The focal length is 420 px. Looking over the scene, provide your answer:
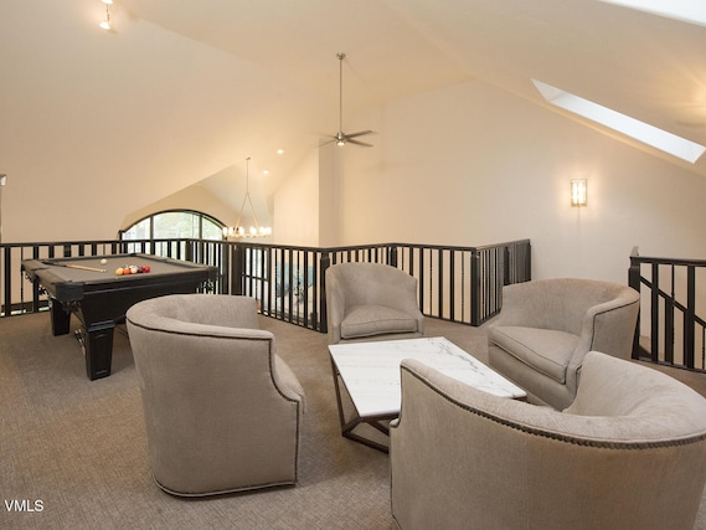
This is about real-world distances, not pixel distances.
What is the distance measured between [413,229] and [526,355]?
16.1ft

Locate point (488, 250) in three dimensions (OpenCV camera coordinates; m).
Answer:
(1.59, -0.18, 4.90)

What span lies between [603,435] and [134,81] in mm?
5834

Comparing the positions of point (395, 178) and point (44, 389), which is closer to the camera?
point (44, 389)

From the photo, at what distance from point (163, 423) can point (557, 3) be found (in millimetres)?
2763

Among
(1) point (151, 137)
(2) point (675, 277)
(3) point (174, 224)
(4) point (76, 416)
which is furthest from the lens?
(3) point (174, 224)

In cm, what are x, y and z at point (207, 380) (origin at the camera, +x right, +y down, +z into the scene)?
(-58, 46, 167)

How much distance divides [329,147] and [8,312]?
19.9 feet

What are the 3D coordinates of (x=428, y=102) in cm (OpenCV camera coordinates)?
(129, -279, 712)

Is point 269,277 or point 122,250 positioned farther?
point 122,250

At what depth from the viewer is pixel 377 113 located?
7978 millimetres

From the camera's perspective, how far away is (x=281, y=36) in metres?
4.94

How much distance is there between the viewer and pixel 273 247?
17.8ft

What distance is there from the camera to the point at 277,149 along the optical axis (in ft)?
26.8

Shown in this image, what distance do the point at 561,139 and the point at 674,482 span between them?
567 cm

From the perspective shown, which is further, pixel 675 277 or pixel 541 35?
pixel 675 277

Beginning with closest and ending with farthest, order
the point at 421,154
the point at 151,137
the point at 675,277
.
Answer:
the point at 675,277 → the point at 151,137 → the point at 421,154

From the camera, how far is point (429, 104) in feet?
23.3

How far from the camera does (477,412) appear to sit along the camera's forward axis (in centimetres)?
100

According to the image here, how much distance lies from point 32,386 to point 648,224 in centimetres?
638

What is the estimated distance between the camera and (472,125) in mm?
6559

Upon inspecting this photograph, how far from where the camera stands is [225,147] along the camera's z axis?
23.3 ft

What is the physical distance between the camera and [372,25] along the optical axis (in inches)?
184
